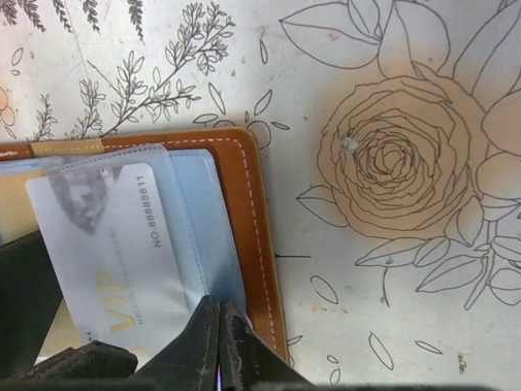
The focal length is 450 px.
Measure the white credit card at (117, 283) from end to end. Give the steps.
Real size: about 7.0 cm
Edge pixels: (87, 172), (136, 353)
Apparent size = sqrt((136 - 87)^2 + (353 - 172)^2) = 188 px
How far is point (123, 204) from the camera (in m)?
0.14
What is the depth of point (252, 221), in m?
0.14
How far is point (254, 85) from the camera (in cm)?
12.1
